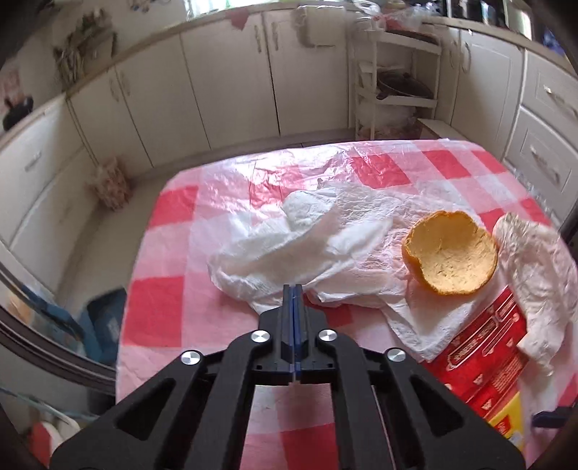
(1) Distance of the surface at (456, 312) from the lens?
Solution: 104 millimetres.
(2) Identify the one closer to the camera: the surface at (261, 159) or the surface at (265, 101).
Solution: The surface at (261, 159).
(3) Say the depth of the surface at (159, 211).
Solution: 209 millimetres.
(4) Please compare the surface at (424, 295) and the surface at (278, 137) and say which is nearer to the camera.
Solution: The surface at (424, 295).
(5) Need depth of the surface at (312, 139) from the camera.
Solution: 1104 millimetres.
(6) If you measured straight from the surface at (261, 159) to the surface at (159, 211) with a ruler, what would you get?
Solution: 130 millimetres.
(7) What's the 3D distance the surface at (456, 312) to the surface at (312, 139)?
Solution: 1144 millimetres.
